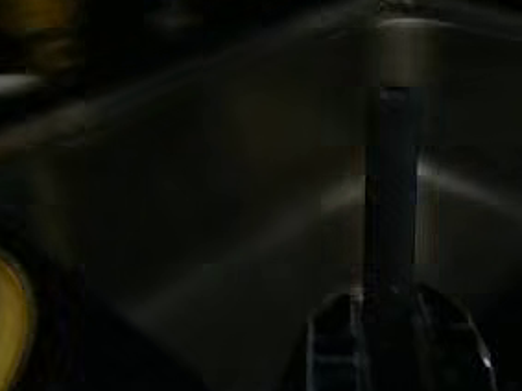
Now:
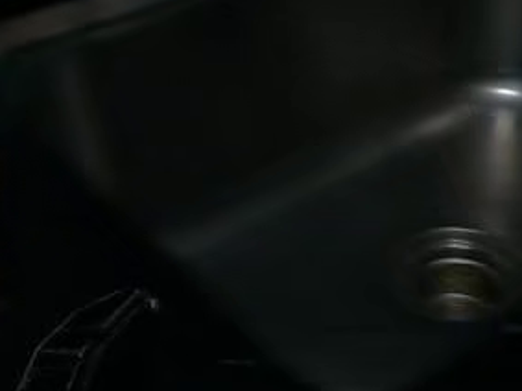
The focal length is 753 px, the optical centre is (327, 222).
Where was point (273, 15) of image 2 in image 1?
[206, 119]
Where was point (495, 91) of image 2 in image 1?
hidden
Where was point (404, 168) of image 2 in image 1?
[319, 237]
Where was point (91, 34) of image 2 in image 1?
[57, 145]
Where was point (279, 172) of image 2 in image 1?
[213, 246]
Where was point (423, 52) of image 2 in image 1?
[330, 138]
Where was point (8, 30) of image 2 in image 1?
out of view
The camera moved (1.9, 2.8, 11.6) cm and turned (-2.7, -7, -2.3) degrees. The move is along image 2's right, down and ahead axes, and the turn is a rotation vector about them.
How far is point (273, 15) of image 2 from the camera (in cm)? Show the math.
Same point in image 1: (206, 119)
Lens distortion: small
Corrected for the turn = (206, 119) rotated by (2.7, 7, 2.3) degrees = (303, 81)
Shift in y = 81 − 15 = 66 px
Pixels from centre = 81 − 222 = -141 px
Depth = (focal length × move down − pixels from centre × move ahead) / shift = (753 × 2.8 − (-141) × 11.6) / 66 = (2108.4 − (-1635.6)) / 66 = 3744 / 66 = 56.7 cm
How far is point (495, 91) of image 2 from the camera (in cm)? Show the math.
Same point in image 1: hidden, so can't triangulate
Depth by eye ≈ 72.2 cm
